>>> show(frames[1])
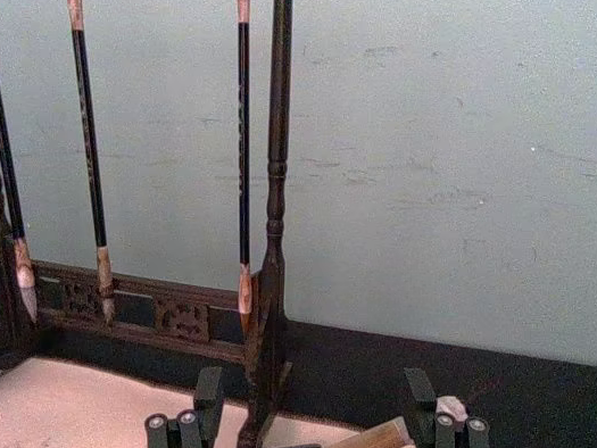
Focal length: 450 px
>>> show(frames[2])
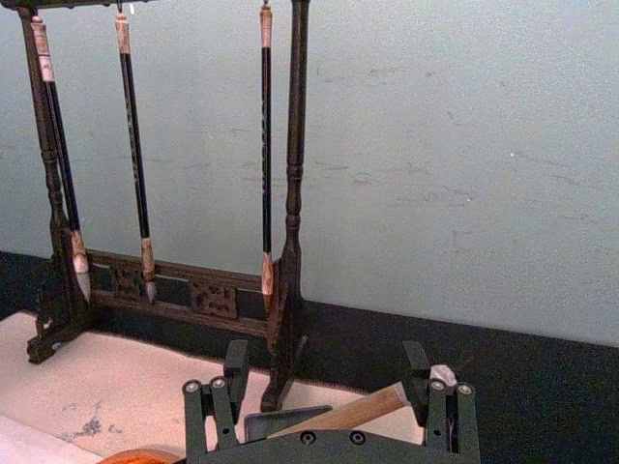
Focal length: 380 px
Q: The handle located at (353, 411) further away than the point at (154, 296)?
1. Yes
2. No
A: 2
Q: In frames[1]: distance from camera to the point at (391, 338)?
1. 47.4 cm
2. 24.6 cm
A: 1
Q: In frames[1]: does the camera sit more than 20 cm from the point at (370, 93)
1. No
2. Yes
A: 2
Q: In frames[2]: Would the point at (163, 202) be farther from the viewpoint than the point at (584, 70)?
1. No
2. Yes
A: 2
